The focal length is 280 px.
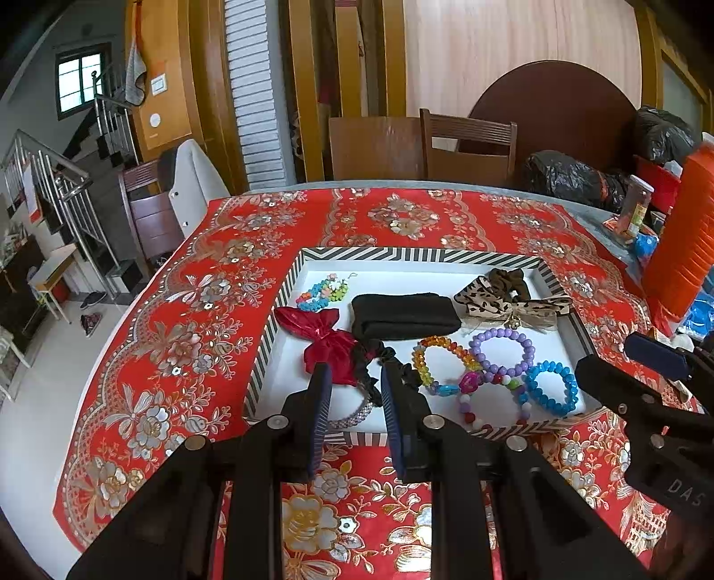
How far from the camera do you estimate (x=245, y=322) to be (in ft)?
0.991

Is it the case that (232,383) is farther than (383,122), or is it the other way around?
(383,122)

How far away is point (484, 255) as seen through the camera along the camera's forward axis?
323 mm

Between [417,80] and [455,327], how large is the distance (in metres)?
1.115

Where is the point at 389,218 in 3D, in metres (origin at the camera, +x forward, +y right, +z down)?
(0.473, 0.057, -0.145)

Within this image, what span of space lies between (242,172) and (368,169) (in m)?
0.562

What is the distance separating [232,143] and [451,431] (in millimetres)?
1257

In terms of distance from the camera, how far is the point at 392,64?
2.385 feet

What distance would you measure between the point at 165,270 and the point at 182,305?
0.140 meters

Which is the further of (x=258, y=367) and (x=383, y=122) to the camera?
(x=383, y=122)

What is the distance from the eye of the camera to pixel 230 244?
1.437 feet

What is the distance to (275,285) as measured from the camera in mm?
349

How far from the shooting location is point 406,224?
45.6 cm

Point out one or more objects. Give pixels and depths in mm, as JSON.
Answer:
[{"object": "red bow", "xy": [326, 339], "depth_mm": 245}, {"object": "striped-rim tray", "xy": [402, 255], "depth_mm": 335}, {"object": "folded black cloth", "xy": [404, 316], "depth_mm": 261}, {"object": "leopard-print bow", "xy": [509, 308], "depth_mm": 270}]

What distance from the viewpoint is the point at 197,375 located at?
248mm

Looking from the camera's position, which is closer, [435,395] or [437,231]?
[435,395]

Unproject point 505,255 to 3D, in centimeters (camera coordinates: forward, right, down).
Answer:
(31.9, 19.3, -5.8)

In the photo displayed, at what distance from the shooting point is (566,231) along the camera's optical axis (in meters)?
0.449
